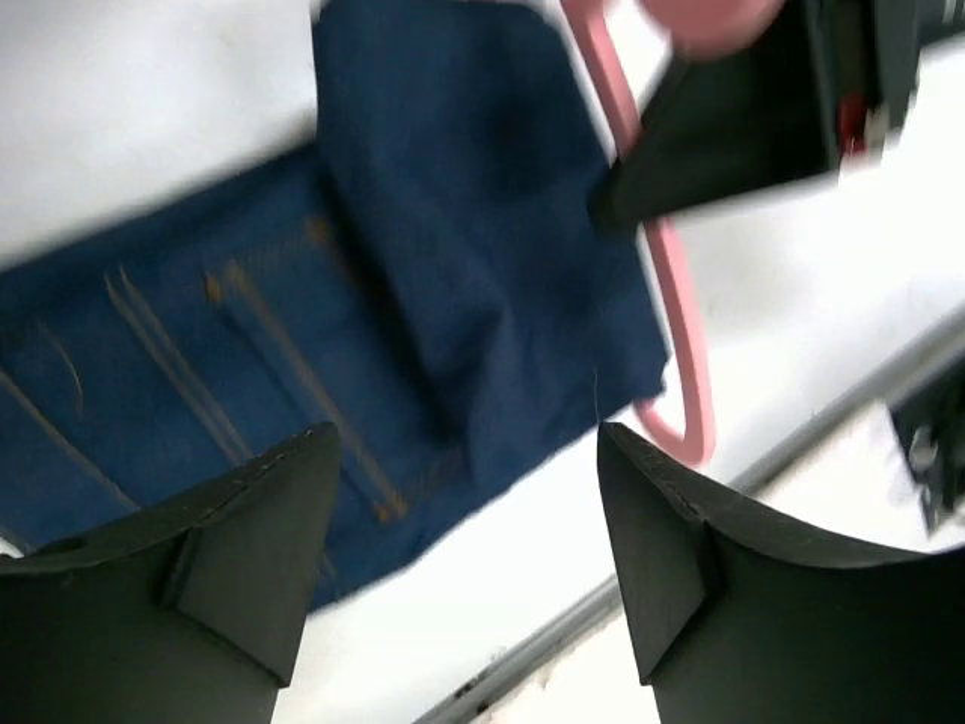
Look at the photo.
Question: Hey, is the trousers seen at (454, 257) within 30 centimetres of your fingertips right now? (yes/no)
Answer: Yes

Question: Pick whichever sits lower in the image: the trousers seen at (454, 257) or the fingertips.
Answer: The fingertips

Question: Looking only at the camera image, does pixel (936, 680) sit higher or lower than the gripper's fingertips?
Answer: Lower

